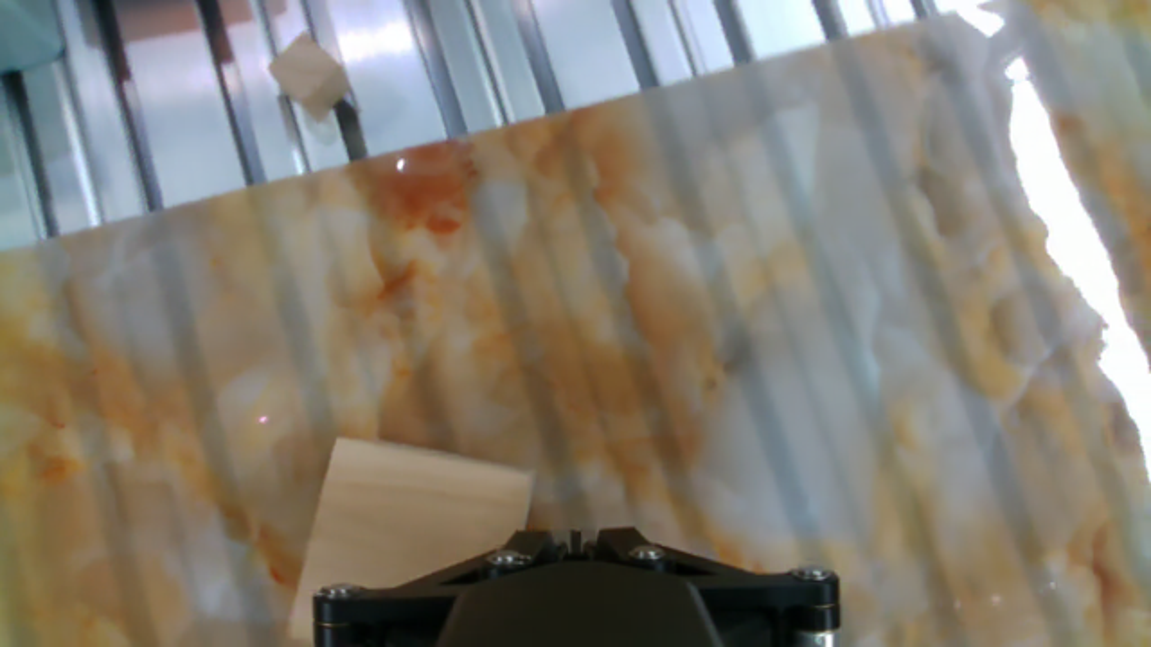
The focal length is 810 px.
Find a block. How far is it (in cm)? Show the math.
Pixel: (306, 70)
Opposite edges: (291, 96), (330, 56)
Apparent span = √((330 − 291)² + (96 − 56)²) = 56 px
Real span ≈ 2.1 cm
Distance from the camera = focal length × real span ÷ apparent span = 810 × 2.1 ÷ 56 = 30.4 cm
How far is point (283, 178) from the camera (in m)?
0.316
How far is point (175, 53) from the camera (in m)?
0.324
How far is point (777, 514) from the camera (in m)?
0.308
